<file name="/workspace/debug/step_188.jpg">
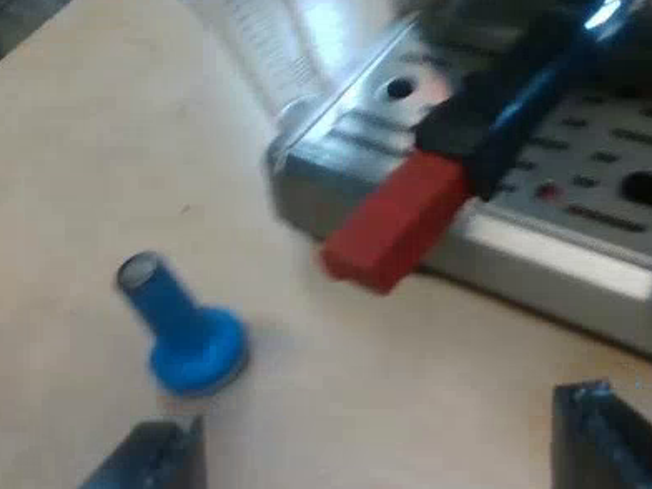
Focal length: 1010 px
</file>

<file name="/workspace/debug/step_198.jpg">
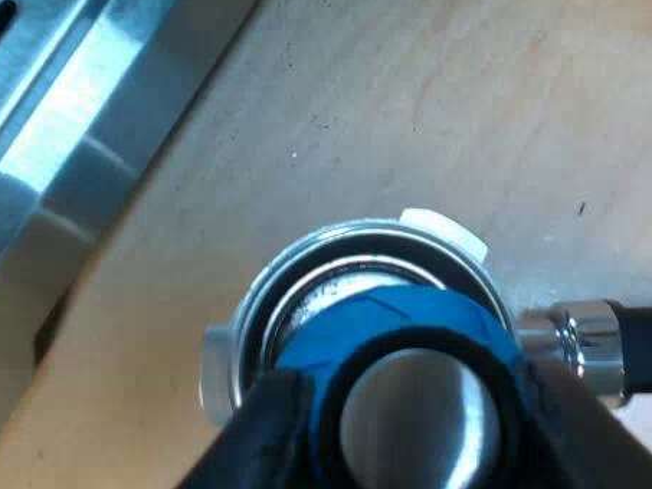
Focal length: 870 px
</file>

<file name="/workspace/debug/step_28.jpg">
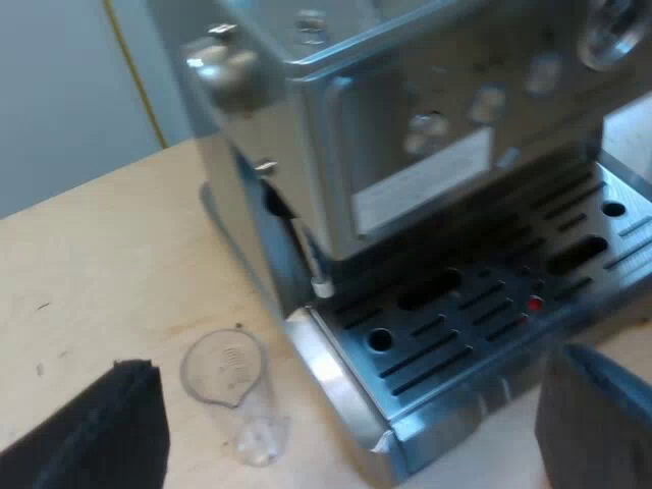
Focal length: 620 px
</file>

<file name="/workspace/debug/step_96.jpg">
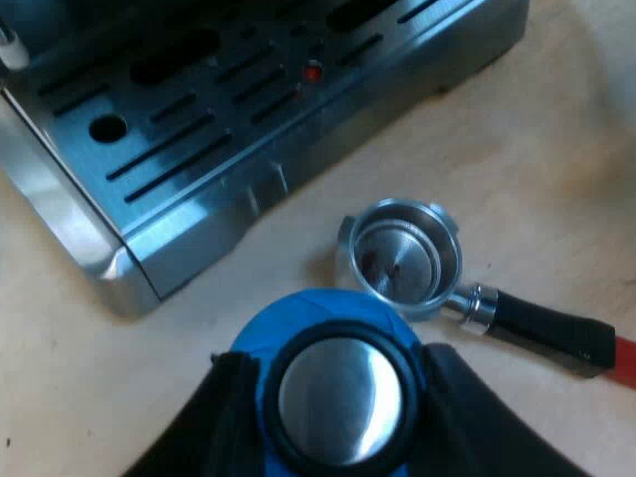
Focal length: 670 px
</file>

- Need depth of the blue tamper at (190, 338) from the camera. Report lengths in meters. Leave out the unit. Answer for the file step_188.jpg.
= 0.488
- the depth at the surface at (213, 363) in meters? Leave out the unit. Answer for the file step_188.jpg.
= 0.490
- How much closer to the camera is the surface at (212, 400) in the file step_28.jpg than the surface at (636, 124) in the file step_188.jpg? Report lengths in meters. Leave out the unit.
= 0.075
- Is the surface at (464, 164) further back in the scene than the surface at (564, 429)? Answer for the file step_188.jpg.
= yes
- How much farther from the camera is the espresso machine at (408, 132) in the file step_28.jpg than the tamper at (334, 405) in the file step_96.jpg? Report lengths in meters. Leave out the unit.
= 0.145
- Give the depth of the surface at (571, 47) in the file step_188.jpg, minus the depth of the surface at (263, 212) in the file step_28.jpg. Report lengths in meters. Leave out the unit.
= -0.071
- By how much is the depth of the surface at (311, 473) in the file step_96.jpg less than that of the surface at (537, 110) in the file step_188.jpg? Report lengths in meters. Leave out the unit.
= 0.224
